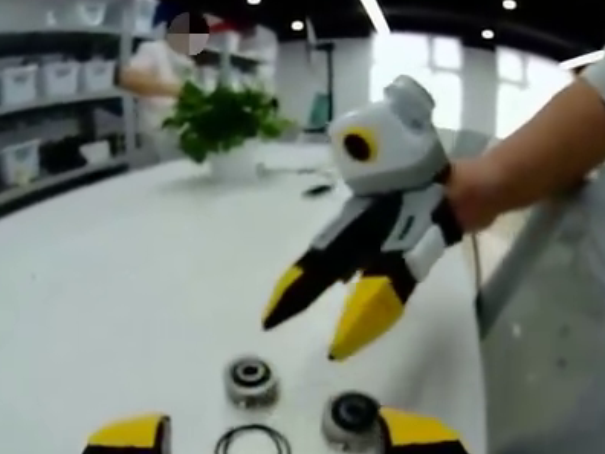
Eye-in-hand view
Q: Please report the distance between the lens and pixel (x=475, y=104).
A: It's roughly 400.2 cm from the lens.
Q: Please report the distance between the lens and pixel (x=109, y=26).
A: It's roughly 182.5 cm from the lens.
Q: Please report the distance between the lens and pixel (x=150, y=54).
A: It's roughly 133.9 cm from the lens.
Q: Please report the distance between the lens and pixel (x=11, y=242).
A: It's roughly 50.3 cm from the lens.
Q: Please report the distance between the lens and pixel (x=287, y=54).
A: It's roughly 472.0 cm from the lens.
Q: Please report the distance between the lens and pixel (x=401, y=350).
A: It's roughly 26.9 cm from the lens.
